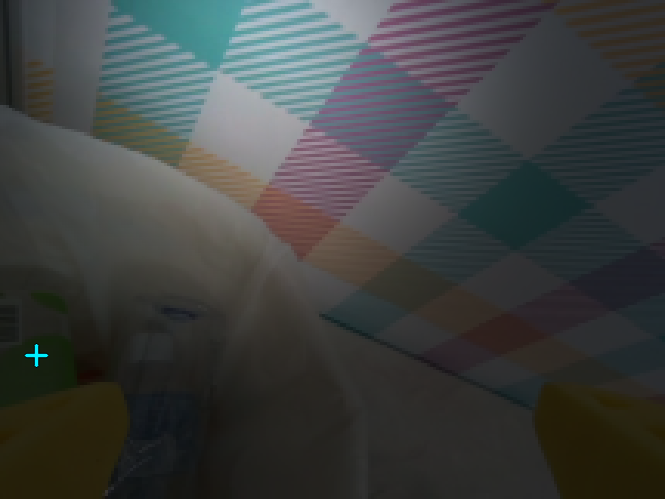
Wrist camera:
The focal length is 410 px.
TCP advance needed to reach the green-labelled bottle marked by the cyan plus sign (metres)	0.09
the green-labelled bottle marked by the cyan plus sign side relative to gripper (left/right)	left
